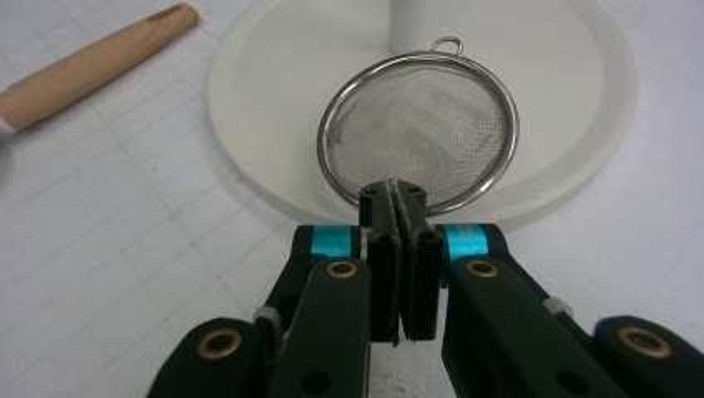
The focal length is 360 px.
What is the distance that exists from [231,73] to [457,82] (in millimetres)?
117

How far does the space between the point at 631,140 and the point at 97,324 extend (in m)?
0.230

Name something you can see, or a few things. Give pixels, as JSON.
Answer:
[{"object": "strainer", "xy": [419, 138]}]

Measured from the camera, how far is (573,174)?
134mm

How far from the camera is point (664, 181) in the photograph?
0.144 m

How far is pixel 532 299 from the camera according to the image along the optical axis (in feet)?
0.201

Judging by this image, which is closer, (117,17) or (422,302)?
(422,302)

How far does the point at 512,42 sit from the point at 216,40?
0.555 ft

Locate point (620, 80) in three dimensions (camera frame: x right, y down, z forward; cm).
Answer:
(11.8, -5.2, 15.8)

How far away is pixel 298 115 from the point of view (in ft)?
0.543

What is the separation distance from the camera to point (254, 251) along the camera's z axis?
0.471 feet

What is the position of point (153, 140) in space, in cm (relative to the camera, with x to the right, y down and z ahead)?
(-10.0, -2.9, 18.1)

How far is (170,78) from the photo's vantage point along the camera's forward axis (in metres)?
0.206

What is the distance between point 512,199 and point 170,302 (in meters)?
0.132

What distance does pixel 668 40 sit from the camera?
0.608 ft

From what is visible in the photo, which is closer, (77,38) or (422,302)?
(422,302)

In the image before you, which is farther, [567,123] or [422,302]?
[567,123]

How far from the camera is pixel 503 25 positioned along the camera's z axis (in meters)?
0.184
